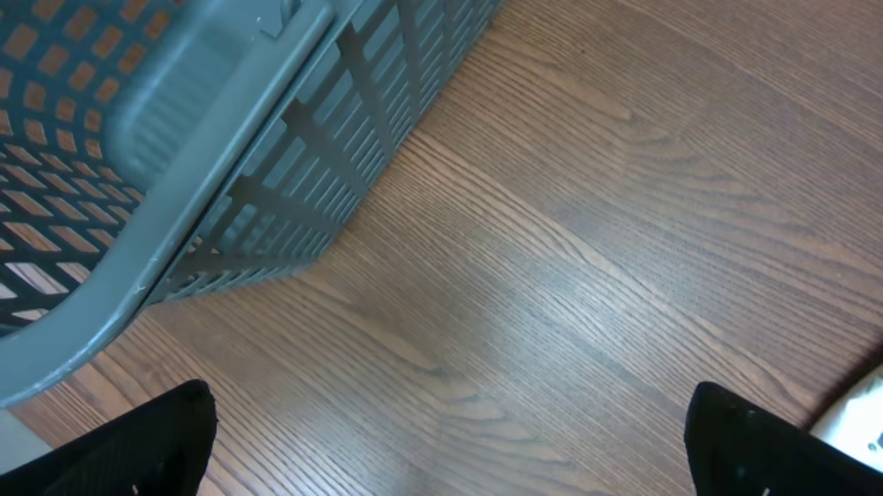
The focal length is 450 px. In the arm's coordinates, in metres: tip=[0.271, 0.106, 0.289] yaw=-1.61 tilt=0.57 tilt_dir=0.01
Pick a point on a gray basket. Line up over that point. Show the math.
Gray basket: at (197, 152)
Where the gripper would land: (452, 328)
Error right in the picture ≈ -0.078 m
Error up in the picture ≈ 0.068 m
Picture right, in the arm's axes = (cos(yaw), sin(yaw)) = (cos(-1.61), sin(-1.61)) = (-0.039, -0.999)
Picture up, in the arm's axes = (-sin(yaw), cos(yaw)) = (0.999, -0.039)
Move = error right × picture right + error up × picture up = -0.078 × (-0.039, -0.999) + 0.068 × (0.999, -0.039) = (0.071, 0.075) m
Goal = tip + move = (0.271, 0.106) + (0.071, 0.075) = (0.342, 0.181) m
Distance to move = √(0.071² + 0.075²) = 0.103 m
Lined up before the move (within 0.02 m)? 0.103 ≥ 0.02, so no
